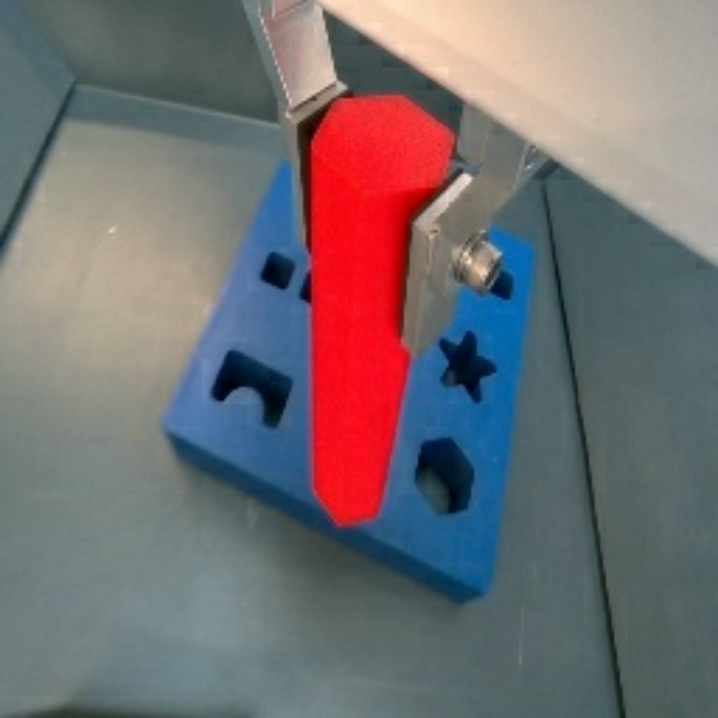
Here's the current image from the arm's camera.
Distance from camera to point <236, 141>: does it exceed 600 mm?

no

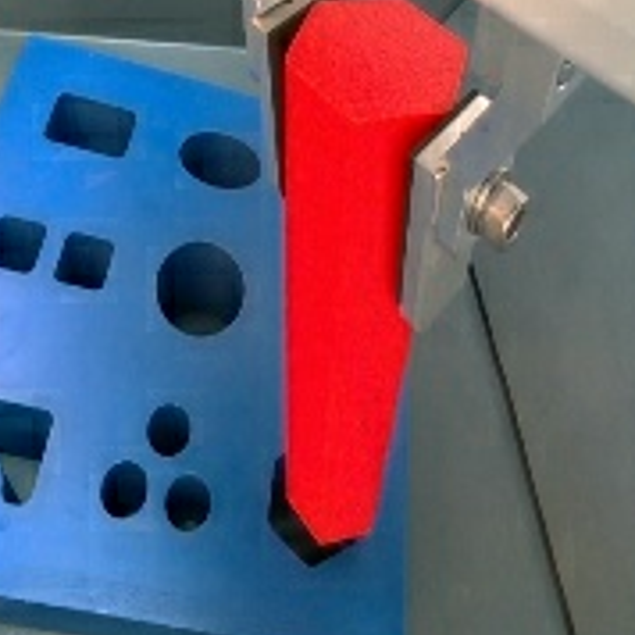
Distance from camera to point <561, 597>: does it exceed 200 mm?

yes

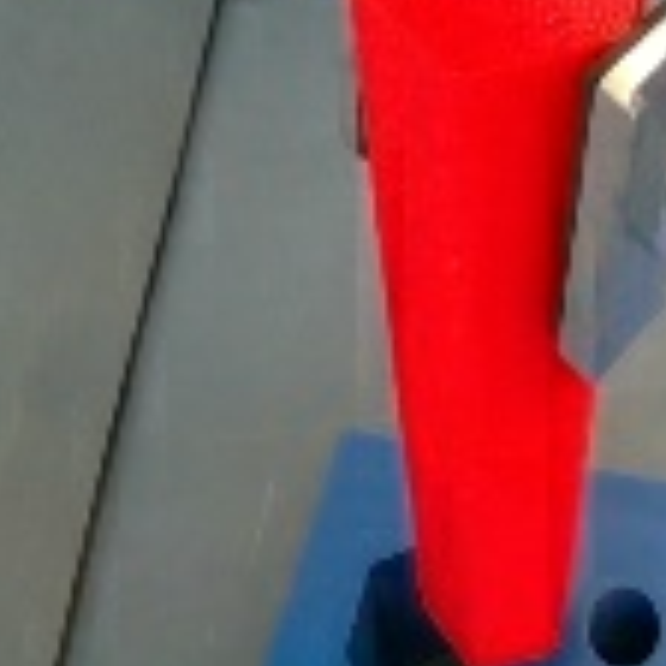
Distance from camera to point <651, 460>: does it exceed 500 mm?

no

